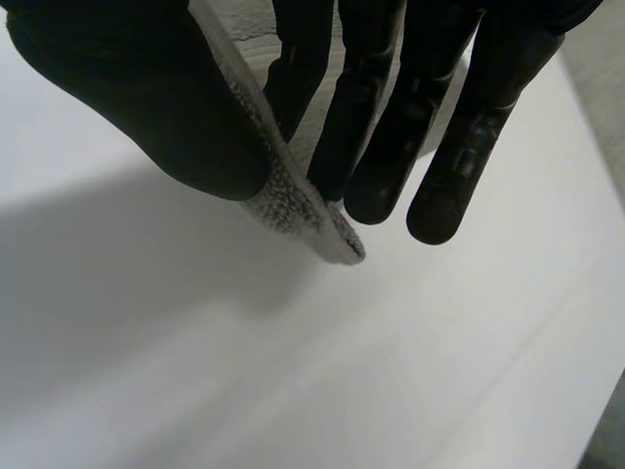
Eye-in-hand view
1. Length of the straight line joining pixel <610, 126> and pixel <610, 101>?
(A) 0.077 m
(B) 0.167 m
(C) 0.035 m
(C)
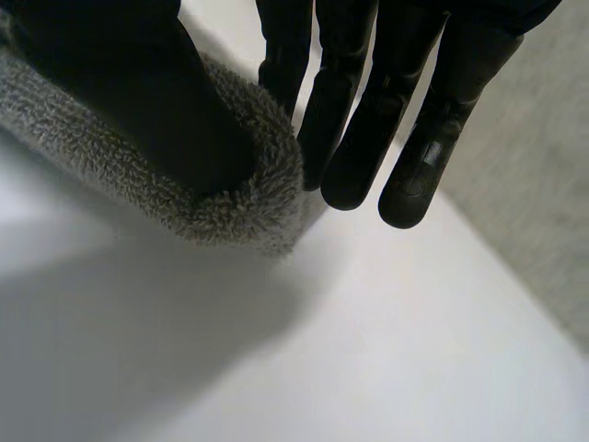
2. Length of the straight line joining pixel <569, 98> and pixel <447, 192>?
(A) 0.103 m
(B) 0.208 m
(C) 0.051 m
(B)
